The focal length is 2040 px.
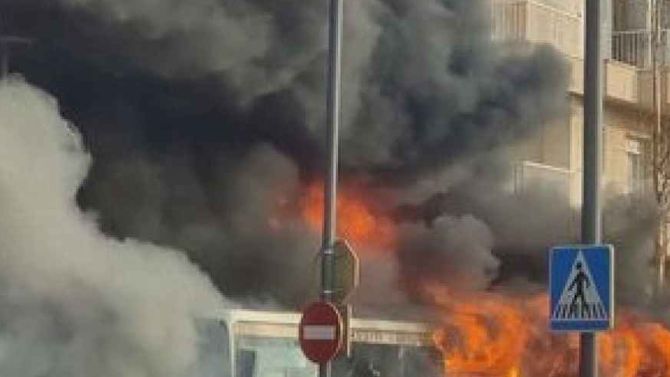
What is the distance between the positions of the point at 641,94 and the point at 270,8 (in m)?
11.0

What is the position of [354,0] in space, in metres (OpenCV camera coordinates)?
(0.25, -2.42, 26.34)

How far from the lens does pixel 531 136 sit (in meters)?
29.1

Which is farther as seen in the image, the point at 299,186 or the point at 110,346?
the point at 299,186

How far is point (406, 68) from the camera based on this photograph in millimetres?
27050

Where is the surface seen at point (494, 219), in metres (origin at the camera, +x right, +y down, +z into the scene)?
(2.16, 0.42, 27.62)

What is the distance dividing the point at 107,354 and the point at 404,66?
782 cm

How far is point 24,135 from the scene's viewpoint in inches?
846

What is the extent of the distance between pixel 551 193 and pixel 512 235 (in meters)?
1.74

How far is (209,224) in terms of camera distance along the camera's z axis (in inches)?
955

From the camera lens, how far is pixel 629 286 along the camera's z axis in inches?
1156

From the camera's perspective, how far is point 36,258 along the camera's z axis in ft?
69.3

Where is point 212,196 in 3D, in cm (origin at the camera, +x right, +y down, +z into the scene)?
(-148, 10, 2460)

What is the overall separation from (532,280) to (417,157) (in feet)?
7.46

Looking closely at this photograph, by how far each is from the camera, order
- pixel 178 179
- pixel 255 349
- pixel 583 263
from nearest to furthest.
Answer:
pixel 583 263, pixel 255 349, pixel 178 179

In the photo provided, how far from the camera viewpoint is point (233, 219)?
80.3 feet

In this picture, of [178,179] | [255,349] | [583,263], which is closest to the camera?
[583,263]

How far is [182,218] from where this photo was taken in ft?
79.2

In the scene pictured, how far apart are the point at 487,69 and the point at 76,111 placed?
21.8 ft

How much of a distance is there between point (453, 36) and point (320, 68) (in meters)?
2.64

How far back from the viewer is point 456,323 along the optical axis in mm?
23426

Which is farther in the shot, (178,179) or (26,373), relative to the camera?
(178,179)

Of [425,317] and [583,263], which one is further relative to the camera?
[425,317]
